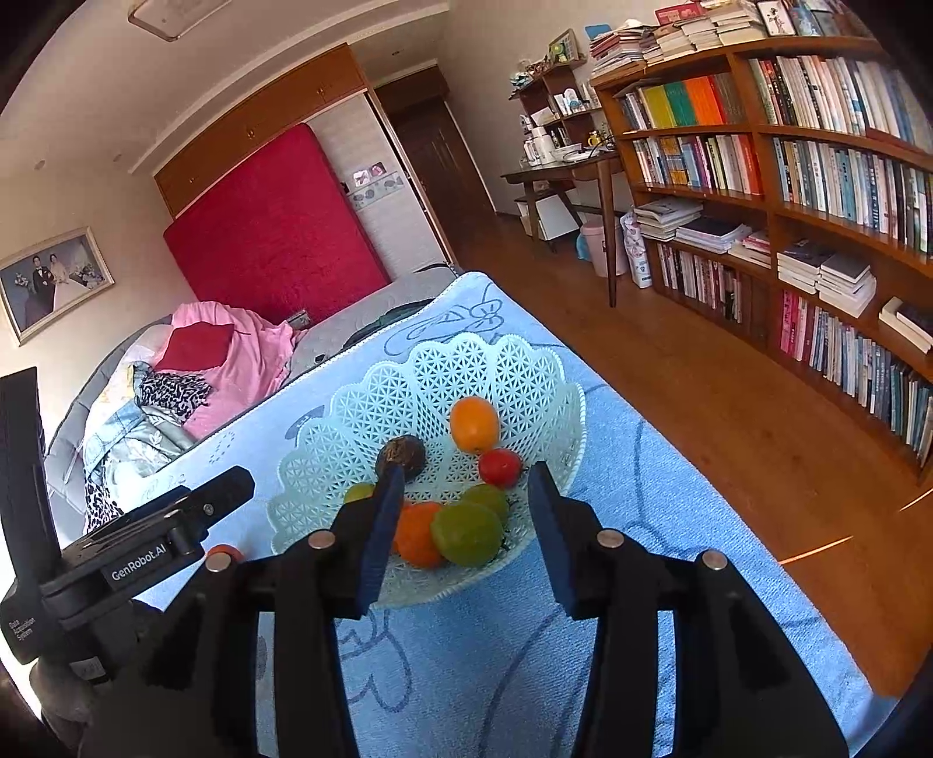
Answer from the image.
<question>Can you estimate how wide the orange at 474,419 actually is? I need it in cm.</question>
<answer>3.4</answer>
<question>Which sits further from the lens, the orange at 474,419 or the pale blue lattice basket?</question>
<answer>pale blue lattice basket</answer>
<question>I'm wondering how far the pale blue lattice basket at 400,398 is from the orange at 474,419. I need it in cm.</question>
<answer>8.6</answer>
